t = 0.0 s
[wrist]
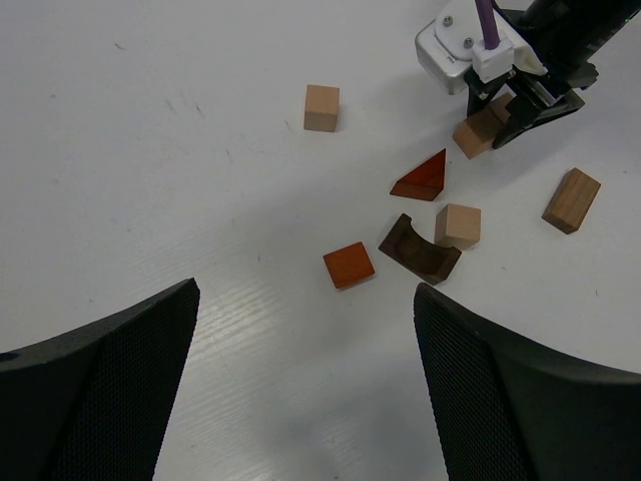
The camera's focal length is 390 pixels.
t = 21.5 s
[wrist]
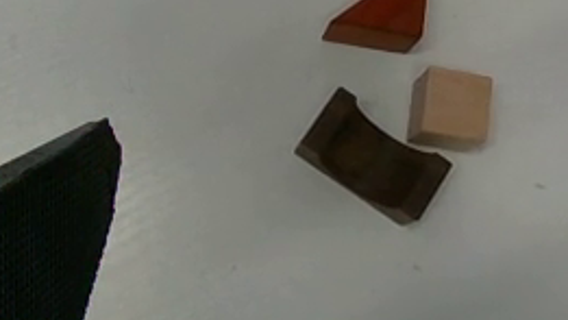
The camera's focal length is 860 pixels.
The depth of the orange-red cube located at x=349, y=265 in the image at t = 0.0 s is 0.328 m.
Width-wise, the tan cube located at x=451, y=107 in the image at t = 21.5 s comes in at 0.035 m.
